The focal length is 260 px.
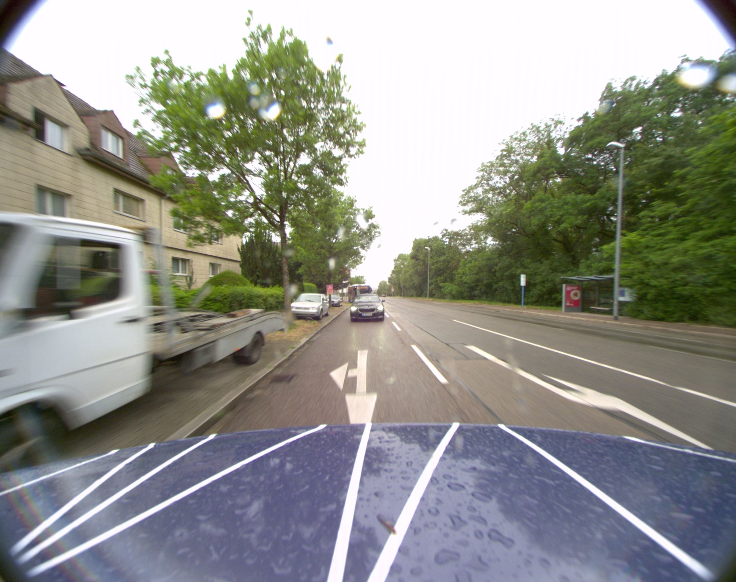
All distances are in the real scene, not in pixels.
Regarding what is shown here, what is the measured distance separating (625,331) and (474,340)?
7231mm

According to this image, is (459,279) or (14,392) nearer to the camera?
(14,392)

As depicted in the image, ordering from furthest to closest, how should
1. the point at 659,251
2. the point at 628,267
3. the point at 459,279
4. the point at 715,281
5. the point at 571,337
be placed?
the point at 459,279
the point at 628,267
the point at 659,251
the point at 715,281
the point at 571,337

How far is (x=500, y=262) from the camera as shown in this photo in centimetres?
2979

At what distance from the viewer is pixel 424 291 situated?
2673 inches

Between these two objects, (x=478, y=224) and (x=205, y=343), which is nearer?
(x=205, y=343)

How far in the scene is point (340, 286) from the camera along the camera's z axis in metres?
40.2

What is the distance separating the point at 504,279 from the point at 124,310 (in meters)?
35.6

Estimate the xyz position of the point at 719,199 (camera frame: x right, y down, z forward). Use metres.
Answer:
(19.02, -5.10, 14.06)

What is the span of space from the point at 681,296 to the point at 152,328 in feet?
71.5

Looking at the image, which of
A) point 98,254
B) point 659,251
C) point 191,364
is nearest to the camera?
point 98,254

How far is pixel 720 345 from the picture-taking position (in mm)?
7748

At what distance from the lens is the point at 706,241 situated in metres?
12.7

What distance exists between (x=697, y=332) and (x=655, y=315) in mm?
5333

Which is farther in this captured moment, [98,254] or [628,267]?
[628,267]

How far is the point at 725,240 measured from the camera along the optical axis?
38.8ft

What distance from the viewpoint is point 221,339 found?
4.07 m

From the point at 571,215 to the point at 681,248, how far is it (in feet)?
29.4

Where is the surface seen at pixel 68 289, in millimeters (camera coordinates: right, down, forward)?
(-2928, -41, 2515)

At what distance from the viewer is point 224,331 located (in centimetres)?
453

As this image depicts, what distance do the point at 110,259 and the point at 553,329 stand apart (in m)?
12.4

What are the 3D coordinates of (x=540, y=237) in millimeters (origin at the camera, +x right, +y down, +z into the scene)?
(20627, -6756, 31090)

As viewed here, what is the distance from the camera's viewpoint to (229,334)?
464cm
